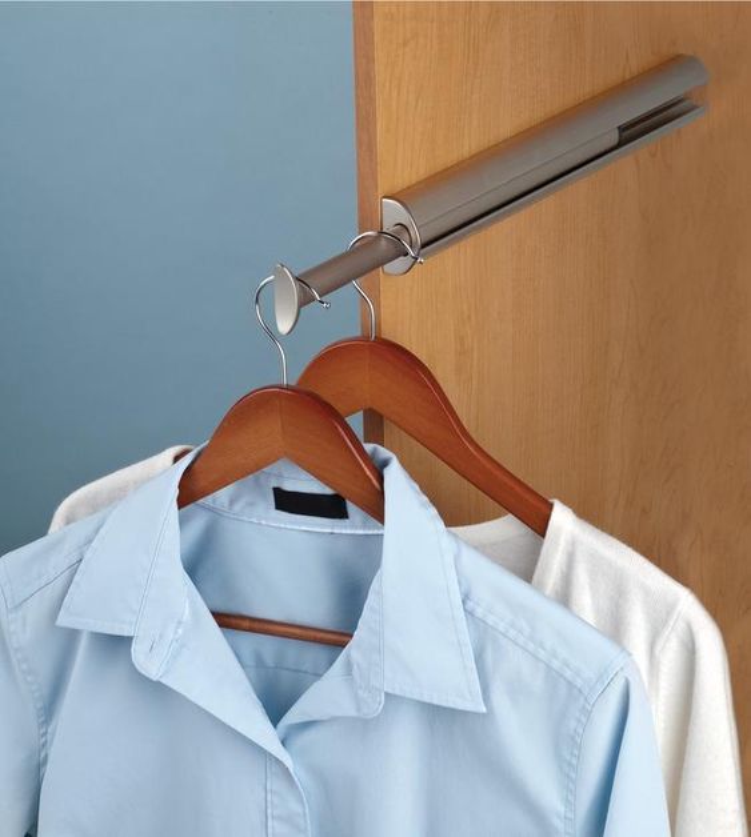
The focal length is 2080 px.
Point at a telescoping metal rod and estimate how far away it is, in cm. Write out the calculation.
Location: (506, 180)
Edges: (278, 300), (706, 72)
Size in pixels = √((706 - 278)² + (300 - 72)²) = 485 px
Physical size ≈ 29.3 cm
Depth = focal length · physical size / size in pixels = 2080 · 29.3 / 485 = 125.7 cm
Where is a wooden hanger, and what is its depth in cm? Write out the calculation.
Location: (271, 443)
Edges: (268, 280), (295, 637)
Size in pixels = √((295 - 268)² + (637 - 280)²) = 358 px
Physical size ≈ 21.7 cm
Depth = focal length · physical size / size in pixels = 2080 · 21.7 / 358 = 126.1 cm
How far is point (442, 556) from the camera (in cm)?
123.6
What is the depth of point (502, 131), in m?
1.289
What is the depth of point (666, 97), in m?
1.309
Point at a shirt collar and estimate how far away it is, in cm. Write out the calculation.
Location: (388, 619)
Edges: (84, 559), (464, 615)
Size in pixels = √((464 - 84)² + (615 - 559)²) = 384 px
Physical size ≈ 23.2 cm
Depth = focal length · physical size / size in pixels = 2080 · 23.2 / 384 = 125.7 cm
